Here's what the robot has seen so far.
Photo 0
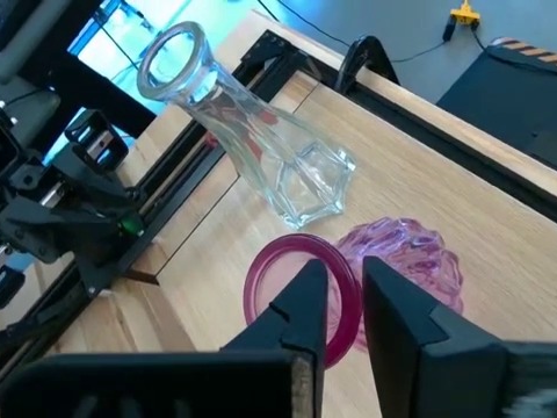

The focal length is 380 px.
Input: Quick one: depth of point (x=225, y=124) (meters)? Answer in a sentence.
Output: The camera depth at point (x=225, y=124) is 0.184 m.
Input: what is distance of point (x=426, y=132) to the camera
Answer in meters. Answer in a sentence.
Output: The camera is separated from point (x=426, y=132) by 0.369 m.
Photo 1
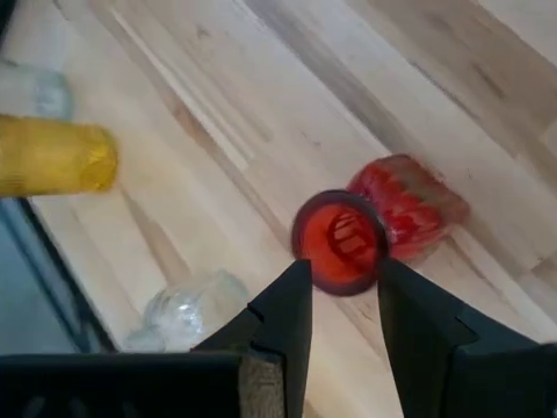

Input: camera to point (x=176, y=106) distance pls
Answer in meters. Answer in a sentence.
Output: The range from the camera to point (x=176, y=106) is 0.310 m.
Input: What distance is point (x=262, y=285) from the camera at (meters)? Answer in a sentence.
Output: Point (x=262, y=285) has a depth from the camera of 0.281 m.
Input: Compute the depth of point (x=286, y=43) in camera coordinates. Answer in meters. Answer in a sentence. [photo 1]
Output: The range from the camera to point (x=286, y=43) is 0.254 m.
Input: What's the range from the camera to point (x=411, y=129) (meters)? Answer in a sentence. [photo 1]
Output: Point (x=411, y=129) sits 0.215 m from the camera.
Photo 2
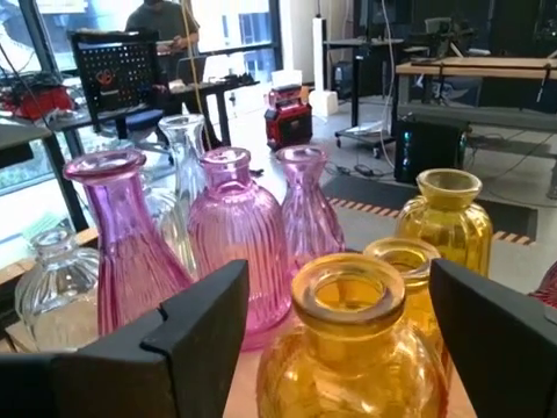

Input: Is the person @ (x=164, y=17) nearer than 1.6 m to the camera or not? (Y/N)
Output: N
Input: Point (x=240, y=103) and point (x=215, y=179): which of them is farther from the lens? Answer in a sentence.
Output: Of point (x=240, y=103) and point (x=215, y=179), the one with the larger depth is point (x=240, y=103).
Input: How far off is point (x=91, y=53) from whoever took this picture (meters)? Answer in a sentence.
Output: Point (x=91, y=53) appears at a camera distance of 1.928 m.
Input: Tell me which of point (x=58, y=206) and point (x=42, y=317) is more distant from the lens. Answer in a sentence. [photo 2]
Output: Of the two, point (x=58, y=206) and point (x=42, y=317), the farther is point (x=58, y=206).
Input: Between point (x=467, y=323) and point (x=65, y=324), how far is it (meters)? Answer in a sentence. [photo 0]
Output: The 3D distance between point (x=65, y=324) and point (x=467, y=323) comes to 0.632 m.
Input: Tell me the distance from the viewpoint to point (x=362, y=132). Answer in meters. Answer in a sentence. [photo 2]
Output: Looking through the camera, point (x=362, y=132) is about 3.431 m away.
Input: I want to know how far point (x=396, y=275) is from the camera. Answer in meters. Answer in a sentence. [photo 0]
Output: Measured from the camera, point (x=396, y=275) is 0.089 m away.
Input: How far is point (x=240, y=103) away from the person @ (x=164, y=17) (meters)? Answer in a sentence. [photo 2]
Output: A string stretched from point (x=240, y=103) to the person @ (x=164, y=17) would measure 1.942 m.
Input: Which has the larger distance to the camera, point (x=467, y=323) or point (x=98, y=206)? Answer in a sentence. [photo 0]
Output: Of point (x=467, y=323) and point (x=98, y=206), the one sitting further away is point (x=98, y=206).
